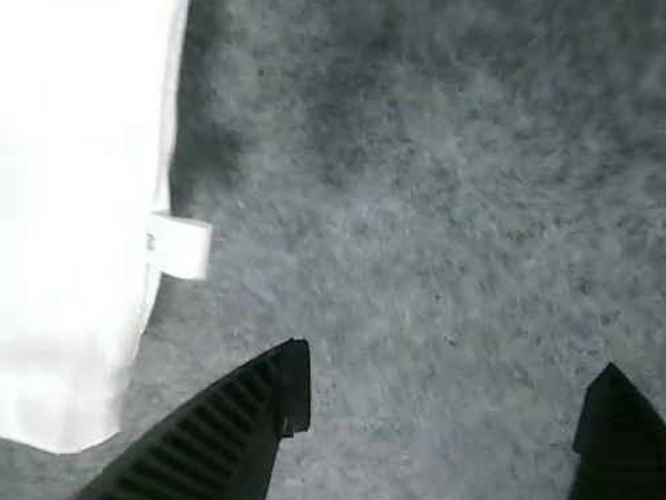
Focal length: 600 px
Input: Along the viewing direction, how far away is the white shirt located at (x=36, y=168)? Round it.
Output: 15 centimetres
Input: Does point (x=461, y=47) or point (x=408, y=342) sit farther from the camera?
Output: Point (x=408, y=342)
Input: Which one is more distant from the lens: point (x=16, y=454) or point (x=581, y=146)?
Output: Point (x=16, y=454)
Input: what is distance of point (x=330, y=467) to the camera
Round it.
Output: 18 centimetres
